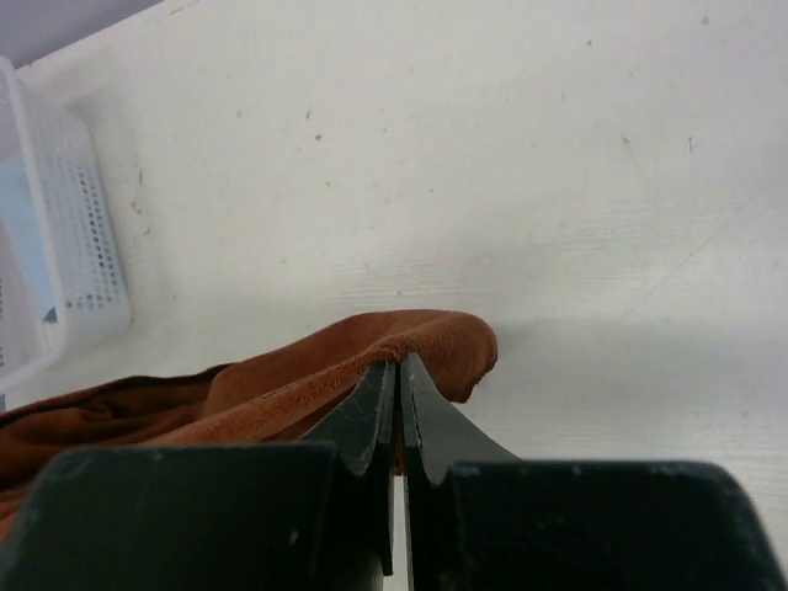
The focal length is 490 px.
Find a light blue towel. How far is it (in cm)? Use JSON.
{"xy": [17, 209], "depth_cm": 54.2}
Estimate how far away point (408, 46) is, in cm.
42.5
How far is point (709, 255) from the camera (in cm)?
32.8
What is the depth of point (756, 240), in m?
0.317
